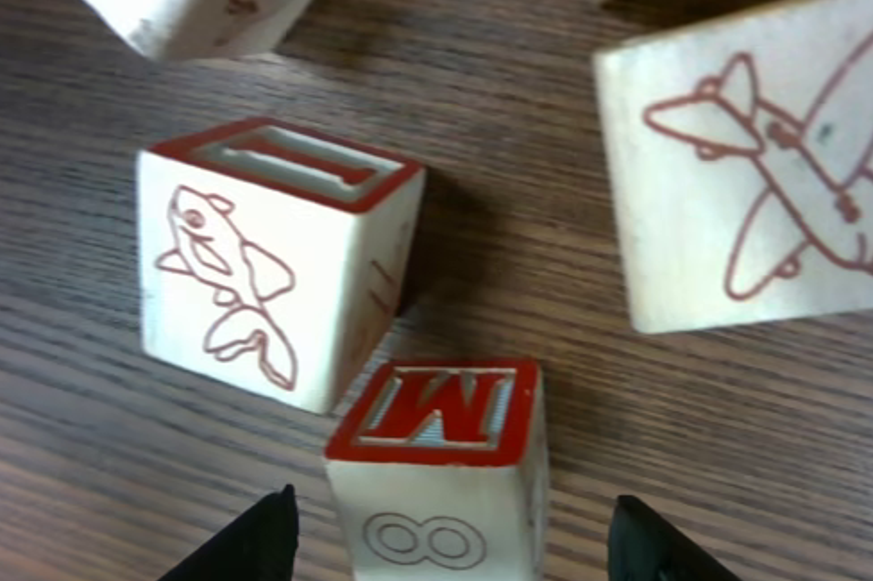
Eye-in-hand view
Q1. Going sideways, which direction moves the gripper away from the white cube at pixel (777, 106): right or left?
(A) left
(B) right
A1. (A) left

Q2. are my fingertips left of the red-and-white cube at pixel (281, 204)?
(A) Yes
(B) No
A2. (B) No

